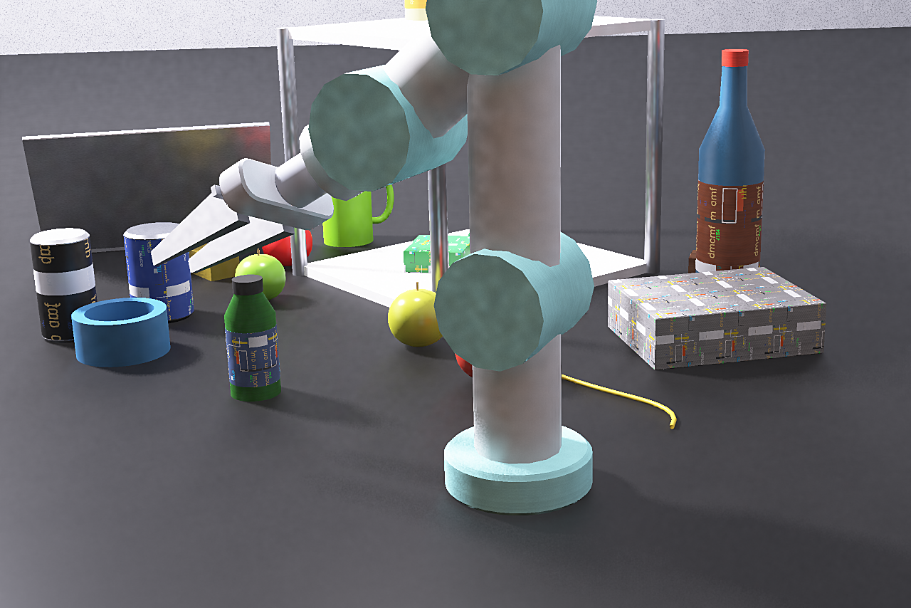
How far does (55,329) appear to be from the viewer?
1451 mm

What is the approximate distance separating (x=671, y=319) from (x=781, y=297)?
0.458 feet

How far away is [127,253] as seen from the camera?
1505 millimetres

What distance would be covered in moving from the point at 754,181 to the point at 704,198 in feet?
0.195

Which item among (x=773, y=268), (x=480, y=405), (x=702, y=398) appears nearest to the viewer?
(x=480, y=405)

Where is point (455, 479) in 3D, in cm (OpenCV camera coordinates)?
(0.0, 14.2, 102.2)

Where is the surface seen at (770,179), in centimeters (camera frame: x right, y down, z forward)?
(55.7, -22.1, 223.7)

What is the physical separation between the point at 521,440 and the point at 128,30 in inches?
169.43

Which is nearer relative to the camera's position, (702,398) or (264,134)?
(702,398)

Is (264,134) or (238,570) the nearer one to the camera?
(238,570)

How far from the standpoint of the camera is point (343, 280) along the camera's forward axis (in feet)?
5.355

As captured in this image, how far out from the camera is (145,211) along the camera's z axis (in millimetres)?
1827

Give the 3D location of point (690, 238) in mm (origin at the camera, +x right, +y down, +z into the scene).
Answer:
(343, -96, 1847)

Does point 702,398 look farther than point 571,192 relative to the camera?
No

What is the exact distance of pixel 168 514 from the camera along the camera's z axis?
1.025m

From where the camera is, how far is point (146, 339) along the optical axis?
138.1cm

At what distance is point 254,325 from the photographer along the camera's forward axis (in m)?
1.241

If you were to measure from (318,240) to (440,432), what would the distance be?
78.1cm

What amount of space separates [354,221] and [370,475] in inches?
31.81

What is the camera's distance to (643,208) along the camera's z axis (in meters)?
2.044

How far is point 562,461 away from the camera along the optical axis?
40.04 inches

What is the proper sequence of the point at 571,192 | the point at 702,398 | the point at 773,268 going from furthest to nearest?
1. the point at 571,192
2. the point at 773,268
3. the point at 702,398

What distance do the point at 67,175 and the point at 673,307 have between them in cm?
89.5
